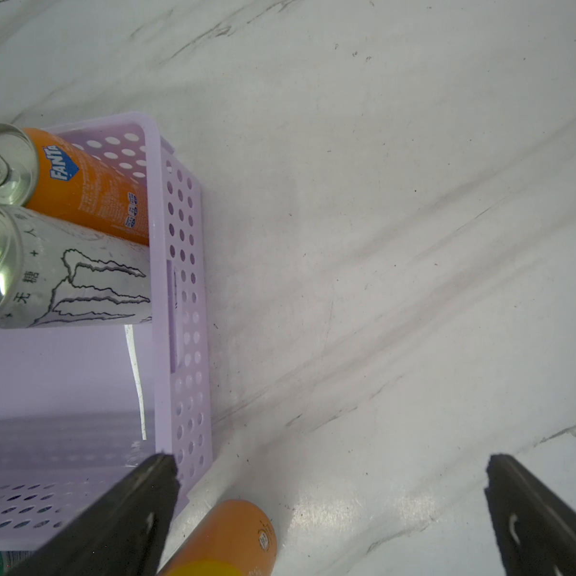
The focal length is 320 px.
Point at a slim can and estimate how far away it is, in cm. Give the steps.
Pixel: (12, 269)
Endpoints: (33, 326), (36, 213)
Apparent size = √((36 - 33)² + (326 - 213)²) = 113 px
True size ≈ 5.3 cm
Distance from the camera = focal length × true size / apparent size = 320 × 5.3 / 113 = 15.0 cm
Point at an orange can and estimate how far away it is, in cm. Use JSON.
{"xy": [230, 546], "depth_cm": 20.7}
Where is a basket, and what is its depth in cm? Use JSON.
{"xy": [86, 402], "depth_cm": 28.9}
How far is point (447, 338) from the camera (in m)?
0.26
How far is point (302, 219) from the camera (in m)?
0.28
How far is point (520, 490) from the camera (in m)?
0.08
